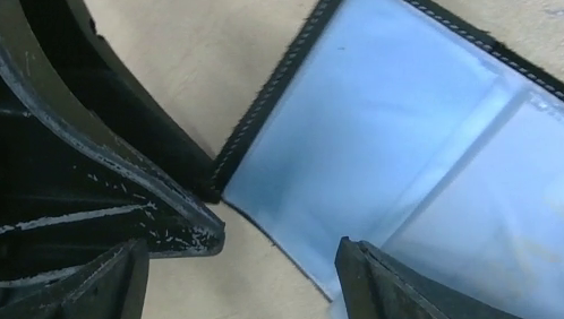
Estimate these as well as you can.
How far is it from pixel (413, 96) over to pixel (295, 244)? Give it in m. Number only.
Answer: 0.067
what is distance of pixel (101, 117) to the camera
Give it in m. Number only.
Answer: 0.171
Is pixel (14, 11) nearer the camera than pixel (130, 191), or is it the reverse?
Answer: pixel (14, 11)
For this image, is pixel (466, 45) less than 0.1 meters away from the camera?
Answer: no
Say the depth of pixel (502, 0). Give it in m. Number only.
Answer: 0.154
